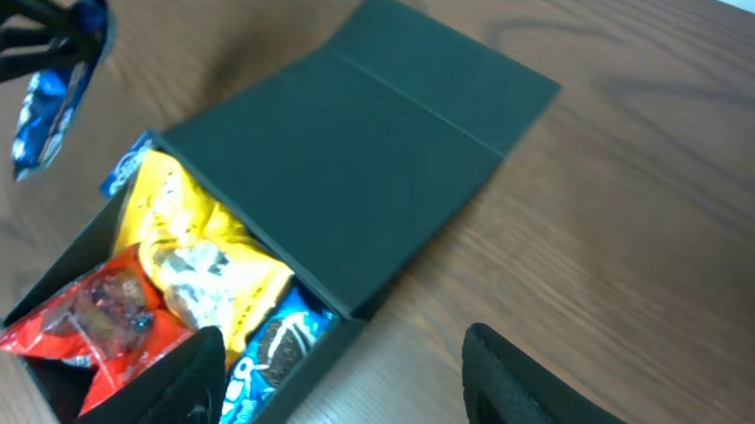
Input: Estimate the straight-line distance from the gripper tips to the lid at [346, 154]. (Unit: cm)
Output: Roughly 23.9 centimetres.
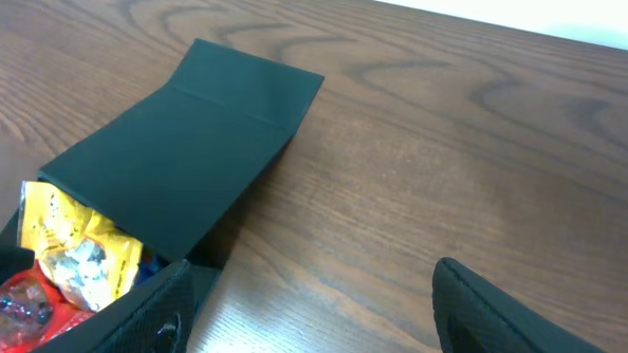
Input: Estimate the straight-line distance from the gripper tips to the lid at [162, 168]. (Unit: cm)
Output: Roughly 29.9 centimetres.
